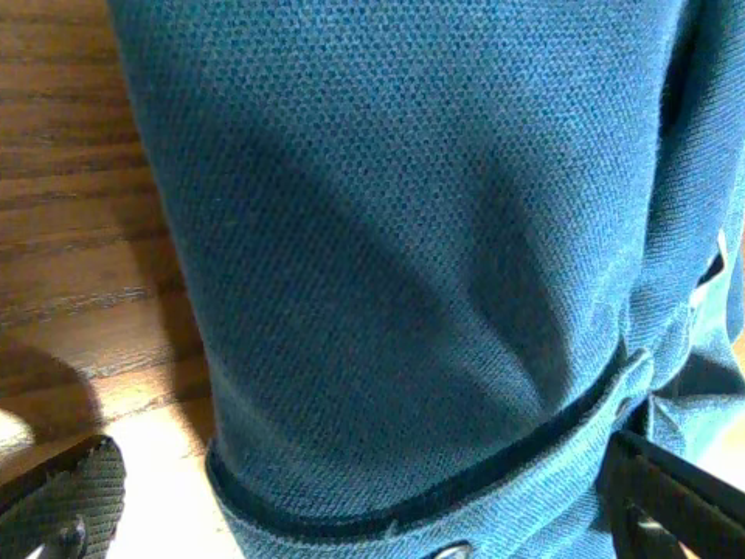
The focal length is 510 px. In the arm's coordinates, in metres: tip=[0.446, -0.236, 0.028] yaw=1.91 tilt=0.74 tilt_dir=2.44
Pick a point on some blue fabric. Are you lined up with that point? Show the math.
Blue fabric: pixel (450, 168)
Where the gripper would land if lowered straight down: (348, 458)
Gap right in the image ≈ 0.003 m
Gap up in the image ≈ 0.052 m
Image right, in the arm's axes = (cos(yaw), sin(yaw)) = (cos(1.91), sin(1.91)) = (-0.333, 0.943)
Image up, in the arm's axes = (-sin(yaw), cos(yaw)) = (-0.943, -0.333)
Move = gap right × image right + gap up × image up = 0.003 × (-0.333, 0.943) + 0.052 × (-0.943, -0.333) = (-0.050, -0.014) m
Target = tip + move = (0.446, -0.236) + (-0.050, -0.014) = (0.396, -0.250) m
Distance to move = √((-0.050)² + (-0.014)²) = 0.052 m
Lined up (within 0.02 m)? 0.052 ≥ 0.02, so no
